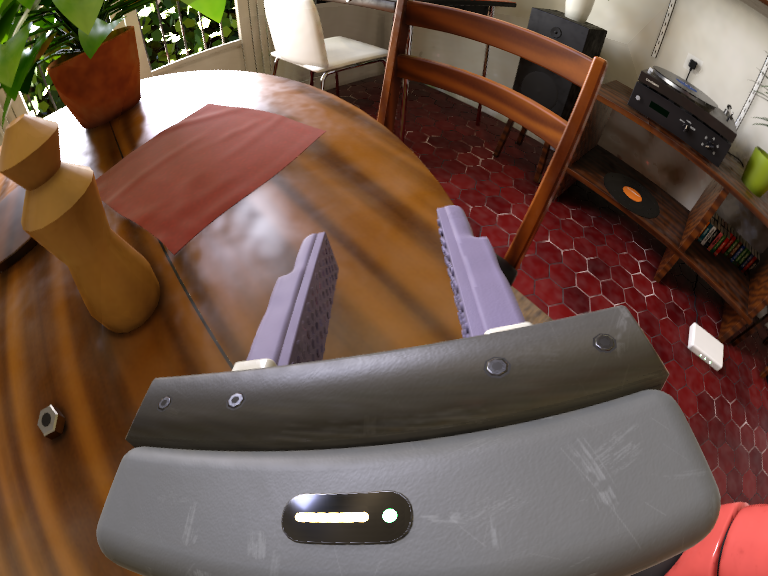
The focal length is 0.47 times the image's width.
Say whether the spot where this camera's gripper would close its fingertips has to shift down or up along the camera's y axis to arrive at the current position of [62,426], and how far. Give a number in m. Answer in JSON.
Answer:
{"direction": "down", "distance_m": 0.108}

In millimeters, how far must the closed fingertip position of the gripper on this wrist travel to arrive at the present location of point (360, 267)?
89

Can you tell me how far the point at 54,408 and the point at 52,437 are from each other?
0.019 metres

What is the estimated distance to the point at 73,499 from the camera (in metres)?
0.129

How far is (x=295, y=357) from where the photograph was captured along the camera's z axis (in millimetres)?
95

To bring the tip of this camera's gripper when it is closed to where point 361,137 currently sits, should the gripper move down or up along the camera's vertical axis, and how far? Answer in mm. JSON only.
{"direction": "up", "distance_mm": 130}

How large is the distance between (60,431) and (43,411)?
1.9 cm

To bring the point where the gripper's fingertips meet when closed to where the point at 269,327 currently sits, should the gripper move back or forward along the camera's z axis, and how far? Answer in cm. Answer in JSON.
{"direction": "back", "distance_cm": 4.8}

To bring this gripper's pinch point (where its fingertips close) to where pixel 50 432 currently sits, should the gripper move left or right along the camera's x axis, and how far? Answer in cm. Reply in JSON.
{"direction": "left", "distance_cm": 20.7}

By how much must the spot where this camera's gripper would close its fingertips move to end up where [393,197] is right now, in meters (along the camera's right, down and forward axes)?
(0.007, -0.052, 0.132)

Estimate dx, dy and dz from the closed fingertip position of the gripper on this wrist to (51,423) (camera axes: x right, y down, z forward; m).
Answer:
(-0.207, 0.105, -0.007)

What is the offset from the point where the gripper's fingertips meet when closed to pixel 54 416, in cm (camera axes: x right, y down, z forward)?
(-20.6, 10.1, -0.4)

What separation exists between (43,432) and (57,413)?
0.68 inches

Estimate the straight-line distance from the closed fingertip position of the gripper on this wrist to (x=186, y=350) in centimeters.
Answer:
14.2

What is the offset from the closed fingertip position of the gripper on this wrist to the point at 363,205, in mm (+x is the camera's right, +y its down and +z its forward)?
(-17, -44, 125)

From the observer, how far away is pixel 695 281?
1.268 metres

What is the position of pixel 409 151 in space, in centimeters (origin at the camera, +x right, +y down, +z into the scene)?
(2.4, -13.0, 32.6)

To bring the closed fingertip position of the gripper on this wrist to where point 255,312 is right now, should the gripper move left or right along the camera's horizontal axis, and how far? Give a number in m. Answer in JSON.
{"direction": "left", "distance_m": 0.081}

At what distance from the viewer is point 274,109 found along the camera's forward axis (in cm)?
37.6

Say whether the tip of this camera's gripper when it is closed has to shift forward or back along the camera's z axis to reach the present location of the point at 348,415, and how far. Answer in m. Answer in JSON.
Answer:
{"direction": "back", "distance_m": 0.093}
